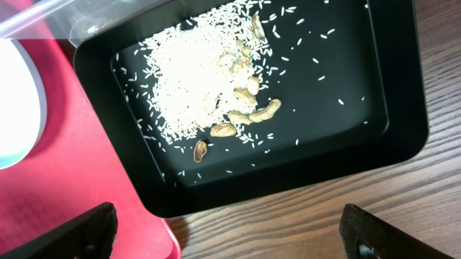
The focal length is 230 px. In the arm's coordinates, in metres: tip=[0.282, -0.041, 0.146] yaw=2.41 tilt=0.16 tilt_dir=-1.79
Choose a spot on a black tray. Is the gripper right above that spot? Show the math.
Black tray: at (367, 55)
Spot straight below the gripper: (241, 121)
Offset right in the picture ≈ 0.113 m
Offset up in the picture ≈ 0.065 m
Picture right, in the arm's axes = (cos(yaw), sin(yaw)) = (cos(2.41), sin(2.41)) = (-0.744, 0.668)
Picture up, in the arm's axes = (-sin(yaw), cos(yaw)) = (-0.668, -0.744)
Move = offset right × picture right + offset up × picture up = 0.113 × (-0.744, 0.668) + 0.065 × (-0.668, -0.744) = (-0.127, 0.027) m
Target = tip + move = (0.282, -0.041) + (-0.127, 0.027) = (0.155, -0.014) m
Length of the move = √((-0.127)² + 0.027²) = 0.130 m
Lined up (within 0.02 m)? 0.130 ≥ 0.02, so no
